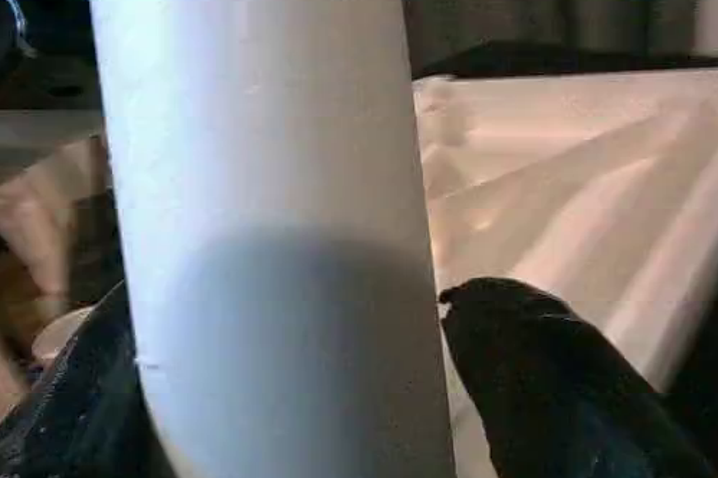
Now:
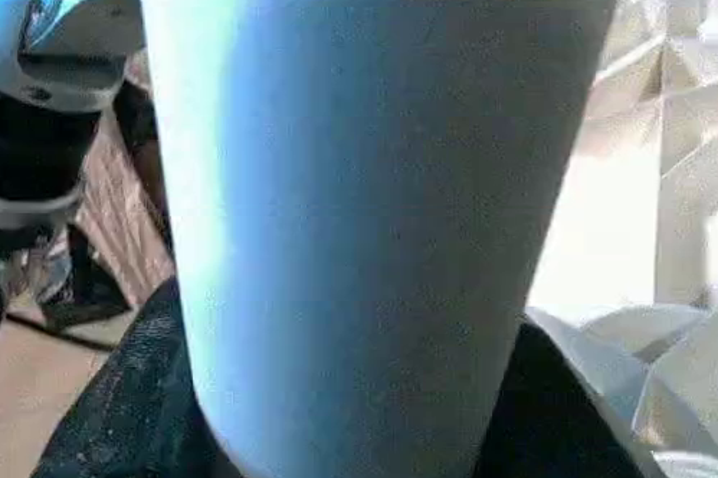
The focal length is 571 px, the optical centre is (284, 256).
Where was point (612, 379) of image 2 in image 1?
hidden
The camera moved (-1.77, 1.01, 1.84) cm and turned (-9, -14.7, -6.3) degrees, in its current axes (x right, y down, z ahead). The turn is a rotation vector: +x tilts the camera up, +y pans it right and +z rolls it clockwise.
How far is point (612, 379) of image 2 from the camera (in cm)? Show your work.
Same point in image 1: hidden, so can't triangulate
Estimated depth ≈ 24.5 cm
